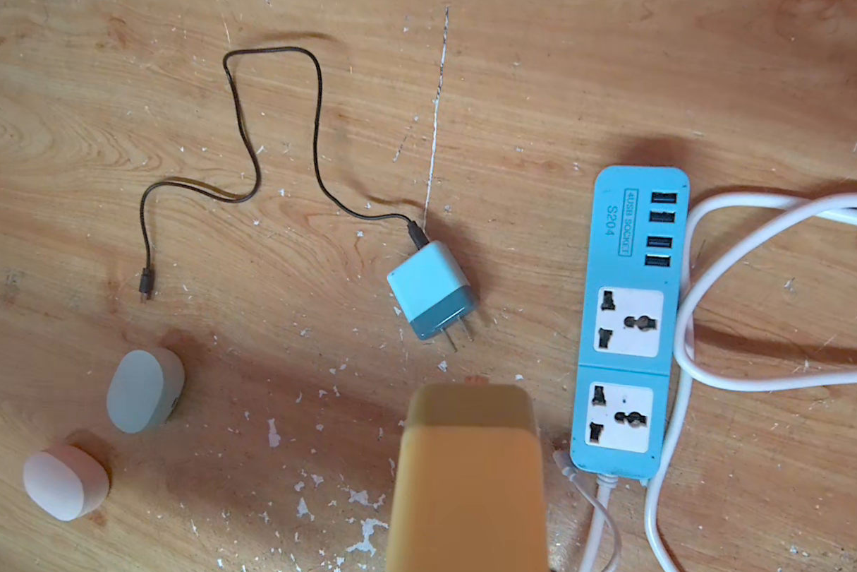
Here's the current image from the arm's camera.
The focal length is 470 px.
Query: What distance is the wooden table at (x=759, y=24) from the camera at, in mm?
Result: 268 millimeters.
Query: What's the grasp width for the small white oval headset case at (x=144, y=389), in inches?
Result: 1.9 inches.
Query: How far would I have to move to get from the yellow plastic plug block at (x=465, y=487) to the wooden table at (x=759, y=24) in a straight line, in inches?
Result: 12.3 inches.
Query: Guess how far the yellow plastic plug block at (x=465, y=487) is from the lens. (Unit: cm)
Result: 8.0 centimeters.
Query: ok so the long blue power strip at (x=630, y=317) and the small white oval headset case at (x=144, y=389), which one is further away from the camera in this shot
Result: The small white oval headset case.
